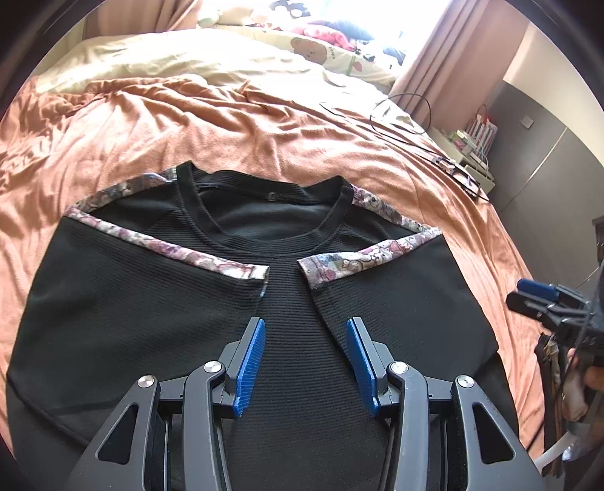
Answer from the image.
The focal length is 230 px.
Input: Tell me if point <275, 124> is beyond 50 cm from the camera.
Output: no
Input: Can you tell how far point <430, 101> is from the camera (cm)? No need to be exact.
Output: ~98 cm
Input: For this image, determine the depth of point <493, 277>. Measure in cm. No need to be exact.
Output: ~34 cm
